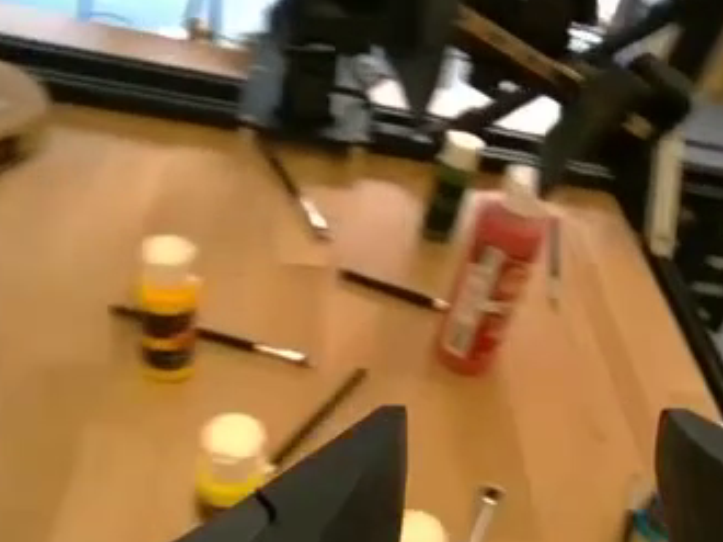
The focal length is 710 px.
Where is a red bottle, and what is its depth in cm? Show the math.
Pixel: (509, 227)
Endpoints: (466, 260), (526, 280)
Apparent size = √((526 − 466)² + (280 − 260)²) = 63 px
Real size ≈ 4.3 cm
Distance from the camera = focal length × real size / apparent size = 710 × 4.3 / 63 = 48.5 cm
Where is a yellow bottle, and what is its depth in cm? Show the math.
Pixel: (167, 295)
Endpoints: (141, 308), (196, 308)
Apparent size = 196 − 141 = 55 px
Real size ≈ 3.1 cm
Distance from the camera = focal length × real size / apparent size = 710 × 3.1 / 55 = 40.0 cm
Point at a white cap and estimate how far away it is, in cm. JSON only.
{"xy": [421, 529], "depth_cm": 32.3}
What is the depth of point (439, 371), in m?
0.537
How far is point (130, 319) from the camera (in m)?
0.491
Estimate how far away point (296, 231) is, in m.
0.611
